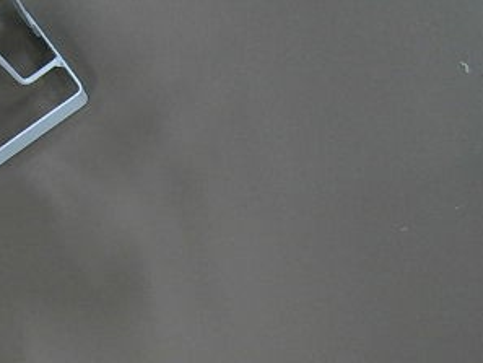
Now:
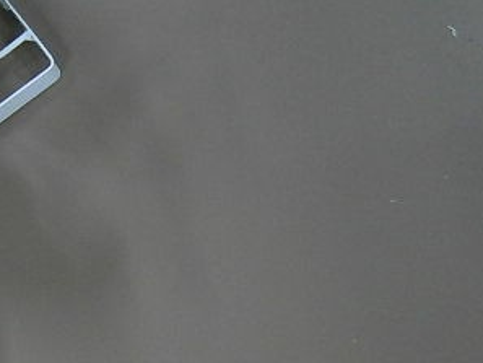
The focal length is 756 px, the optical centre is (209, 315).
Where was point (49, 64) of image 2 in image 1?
[77, 89]
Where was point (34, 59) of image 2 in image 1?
[63, 85]
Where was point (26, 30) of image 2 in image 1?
[56, 56]
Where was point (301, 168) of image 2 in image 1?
[317, 195]
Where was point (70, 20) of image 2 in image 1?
[98, 47]
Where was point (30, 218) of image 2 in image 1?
[54, 237]
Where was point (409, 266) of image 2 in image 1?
[418, 292]
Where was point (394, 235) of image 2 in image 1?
[405, 262]
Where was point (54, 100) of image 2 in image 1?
[81, 124]
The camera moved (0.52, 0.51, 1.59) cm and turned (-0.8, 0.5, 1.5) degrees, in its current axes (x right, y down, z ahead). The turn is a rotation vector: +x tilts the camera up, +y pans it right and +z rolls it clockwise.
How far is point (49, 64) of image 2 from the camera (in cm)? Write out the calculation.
In image 1: (77, 89)
Lens distortion: small
Without the rotation = (77, 89) rotated by (0.8, -0.5, -1.5) degrees = (64, 81)
Parallax in y = 81 - 64 = 17 px
Pixels from centre = 81 - 315 = -234 px
Depth = (focal length * move down - pixels from centre * move ahead) / parallax = (756 * 0.51 - (-234) * 1.59) / 17 = (385.56 - (-372.06)) / 17 = 757.62 / 17 = 44.6 cm
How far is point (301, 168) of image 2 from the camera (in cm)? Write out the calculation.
In image 1: (317, 195)
Lens distortion: small
Without the rotation = (317, 195) rotated by (0.8, -0.5, -1.5) degrees = (307, 182)
Parallax in y = 182 - 168 = 14 px
Pixels from centre = 182 - 315 = -133 px
Depth = (focal length * move down - pixels from centre * move ahead) / parallax = (756 * 0.51 - (-133) * 1.59) / 14 = (385.56 - (-211.47)) / 14 = 597.03 / 14 = 42.6 cm
